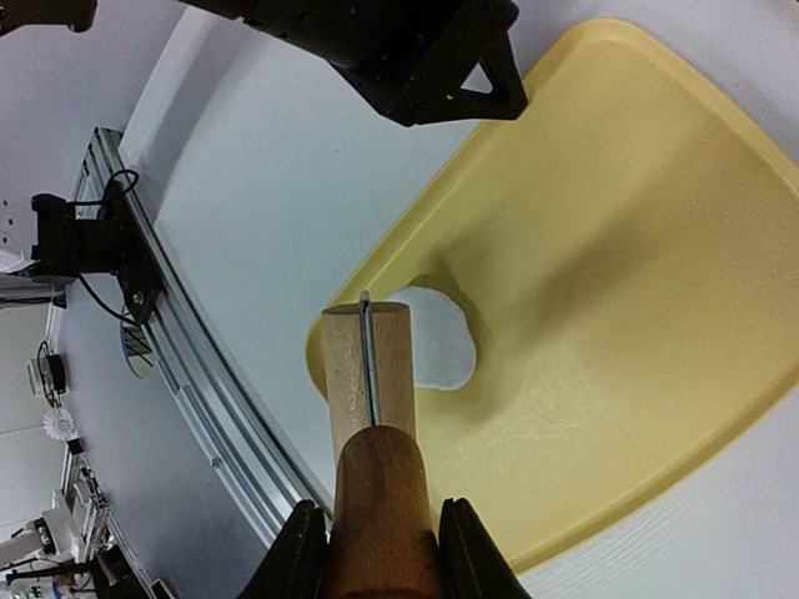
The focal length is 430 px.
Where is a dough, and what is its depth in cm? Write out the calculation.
Position in the image: (438, 341)
Edge pixels: (422, 287), (452, 390)
Size in pixels = √((452 - 422)² + (390 - 287)²) = 107 px
Physical size ≈ 6.5 cm
Distance from the camera = focal length · physical size / size in pixels = 430 · 6.5 / 107 = 26.1 cm
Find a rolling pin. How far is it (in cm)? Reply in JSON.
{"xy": [371, 362], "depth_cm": 16.4}
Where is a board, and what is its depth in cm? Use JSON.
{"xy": [624, 250], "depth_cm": 20.3}
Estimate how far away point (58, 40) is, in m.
0.347
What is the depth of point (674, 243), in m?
0.189
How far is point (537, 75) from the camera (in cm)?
21.8
